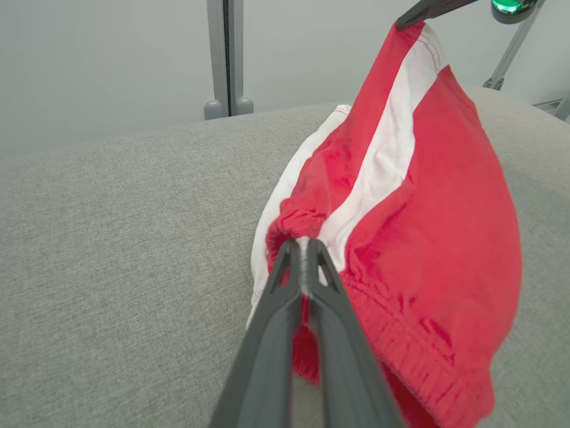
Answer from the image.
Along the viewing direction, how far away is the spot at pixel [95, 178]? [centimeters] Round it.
Around 25 centimeters.

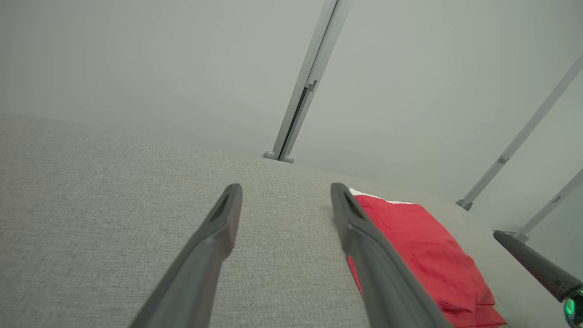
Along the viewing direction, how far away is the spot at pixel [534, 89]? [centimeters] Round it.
Around 88 centimeters.

